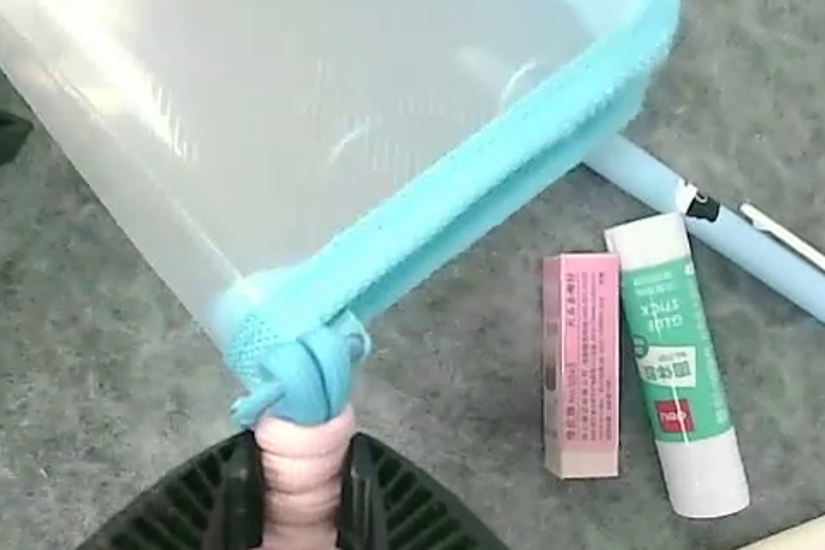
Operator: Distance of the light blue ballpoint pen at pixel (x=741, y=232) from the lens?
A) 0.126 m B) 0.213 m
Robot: B) 0.213 m
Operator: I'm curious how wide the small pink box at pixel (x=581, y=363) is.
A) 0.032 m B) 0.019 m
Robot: B) 0.019 m
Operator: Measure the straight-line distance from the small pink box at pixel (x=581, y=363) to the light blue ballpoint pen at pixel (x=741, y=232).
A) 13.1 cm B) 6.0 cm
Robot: B) 6.0 cm
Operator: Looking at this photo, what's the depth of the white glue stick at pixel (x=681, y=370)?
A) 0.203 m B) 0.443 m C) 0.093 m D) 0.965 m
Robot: A) 0.203 m
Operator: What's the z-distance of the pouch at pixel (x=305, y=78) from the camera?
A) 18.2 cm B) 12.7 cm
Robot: A) 18.2 cm
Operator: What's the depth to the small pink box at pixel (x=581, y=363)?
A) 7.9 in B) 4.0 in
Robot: A) 7.9 in
